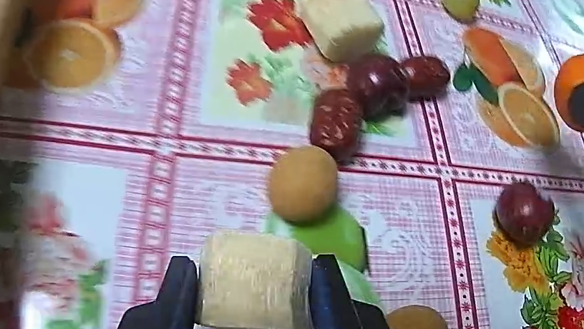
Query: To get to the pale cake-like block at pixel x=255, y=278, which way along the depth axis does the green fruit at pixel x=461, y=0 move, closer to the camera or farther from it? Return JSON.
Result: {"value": "closer"}
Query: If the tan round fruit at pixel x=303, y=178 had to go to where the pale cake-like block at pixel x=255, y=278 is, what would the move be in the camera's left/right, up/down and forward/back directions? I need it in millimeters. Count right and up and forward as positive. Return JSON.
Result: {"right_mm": -17, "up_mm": -22, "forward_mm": -46}
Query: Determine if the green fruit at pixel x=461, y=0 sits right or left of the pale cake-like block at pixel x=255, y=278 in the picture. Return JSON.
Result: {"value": "right"}
